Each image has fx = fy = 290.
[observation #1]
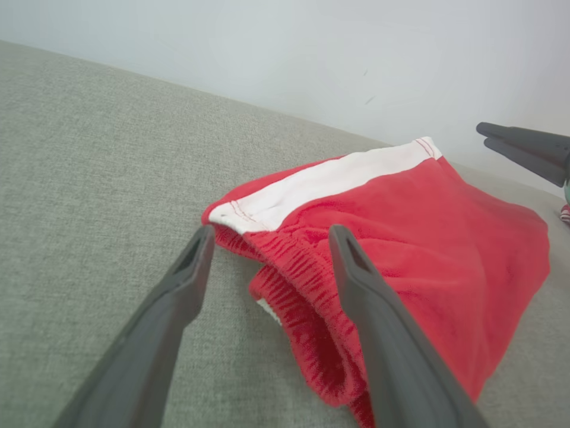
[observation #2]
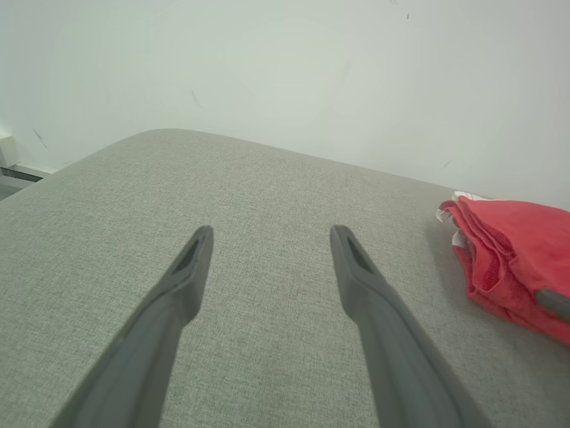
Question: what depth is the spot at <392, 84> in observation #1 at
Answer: around 0.485m

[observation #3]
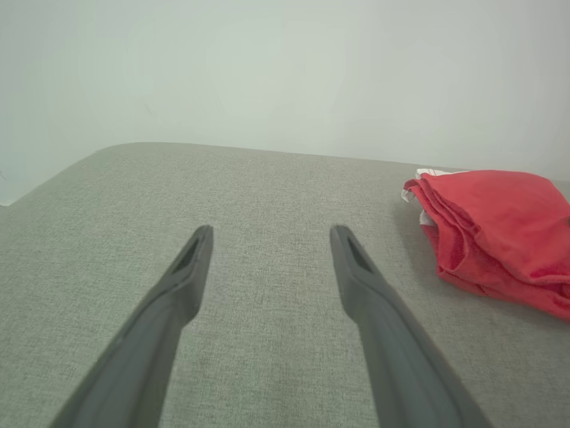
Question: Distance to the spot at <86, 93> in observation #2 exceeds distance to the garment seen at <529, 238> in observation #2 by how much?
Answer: around 0.390m

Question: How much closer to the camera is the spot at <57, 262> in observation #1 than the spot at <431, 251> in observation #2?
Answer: 0.188m

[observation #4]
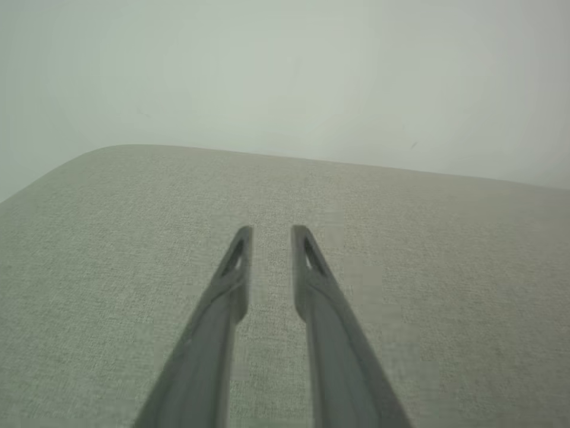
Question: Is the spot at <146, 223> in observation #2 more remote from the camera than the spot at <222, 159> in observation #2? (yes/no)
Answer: no

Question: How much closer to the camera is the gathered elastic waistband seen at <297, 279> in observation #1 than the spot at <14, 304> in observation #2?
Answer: 0.070m

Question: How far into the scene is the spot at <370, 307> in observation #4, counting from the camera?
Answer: around 0.220m

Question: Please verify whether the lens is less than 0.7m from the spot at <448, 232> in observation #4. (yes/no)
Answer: yes

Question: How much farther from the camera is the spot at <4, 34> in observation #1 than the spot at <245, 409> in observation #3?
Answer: 0.165m

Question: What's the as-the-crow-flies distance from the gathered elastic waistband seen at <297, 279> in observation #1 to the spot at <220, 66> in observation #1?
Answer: around 0.396m

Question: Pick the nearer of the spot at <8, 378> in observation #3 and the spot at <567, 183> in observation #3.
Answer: the spot at <8, 378> in observation #3

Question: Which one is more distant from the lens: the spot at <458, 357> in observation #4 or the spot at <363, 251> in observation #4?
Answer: the spot at <363, 251> in observation #4

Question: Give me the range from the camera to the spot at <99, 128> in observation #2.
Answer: around 0.700m

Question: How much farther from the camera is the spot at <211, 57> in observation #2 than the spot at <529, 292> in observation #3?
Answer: 0.389m

